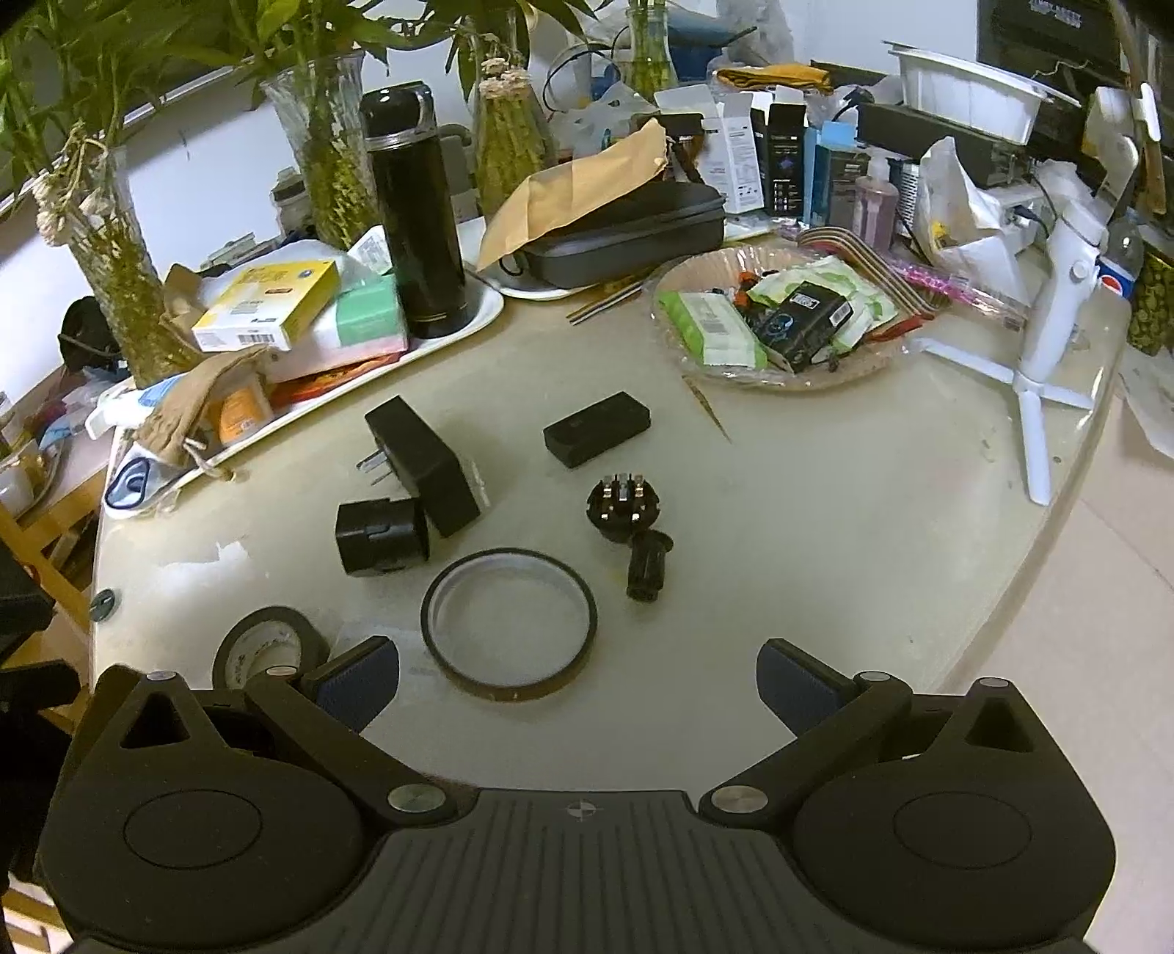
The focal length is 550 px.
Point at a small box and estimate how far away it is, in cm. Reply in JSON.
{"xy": [599, 430], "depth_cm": 36.3}
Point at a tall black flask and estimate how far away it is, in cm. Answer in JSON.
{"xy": [419, 221], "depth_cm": 40.9}
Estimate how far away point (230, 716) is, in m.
0.072
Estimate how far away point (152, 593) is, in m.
0.317
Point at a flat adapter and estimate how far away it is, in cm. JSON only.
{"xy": [426, 467], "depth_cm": 29.2}
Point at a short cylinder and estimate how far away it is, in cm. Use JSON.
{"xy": [648, 566], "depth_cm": 28.1}
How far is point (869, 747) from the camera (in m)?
0.065
